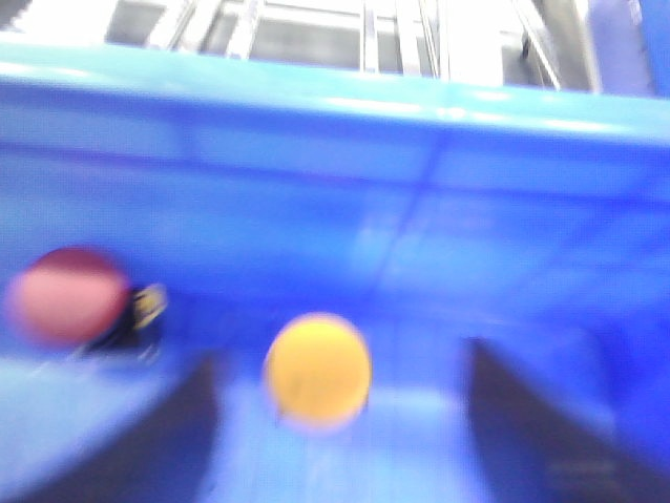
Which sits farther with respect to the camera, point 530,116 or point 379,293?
point 379,293

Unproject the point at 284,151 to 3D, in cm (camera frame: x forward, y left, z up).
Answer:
(14.3, 1.4, 2.8)

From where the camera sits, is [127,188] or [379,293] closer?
[127,188]

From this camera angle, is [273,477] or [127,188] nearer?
[127,188]

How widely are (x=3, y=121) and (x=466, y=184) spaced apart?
5.11 inches

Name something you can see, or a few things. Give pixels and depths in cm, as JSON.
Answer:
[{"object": "red button", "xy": [67, 297], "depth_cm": 18.8}, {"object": "yellow button", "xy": [316, 370], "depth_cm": 18.4}]

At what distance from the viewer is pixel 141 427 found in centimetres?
8.2

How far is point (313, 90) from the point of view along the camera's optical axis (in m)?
0.13

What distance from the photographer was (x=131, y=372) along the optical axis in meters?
0.25

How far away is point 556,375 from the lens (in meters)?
0.27

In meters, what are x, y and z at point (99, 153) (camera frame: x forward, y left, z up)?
(0.150, 0.068, 0.028)

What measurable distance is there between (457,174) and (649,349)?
5.88 inches

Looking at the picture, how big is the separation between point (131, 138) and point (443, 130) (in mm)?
84

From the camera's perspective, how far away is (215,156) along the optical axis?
5.81 inches

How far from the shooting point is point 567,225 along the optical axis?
0.17 meters

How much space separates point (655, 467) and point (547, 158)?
0.09 m

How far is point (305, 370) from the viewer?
0.18 metres

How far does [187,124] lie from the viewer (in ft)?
0.44
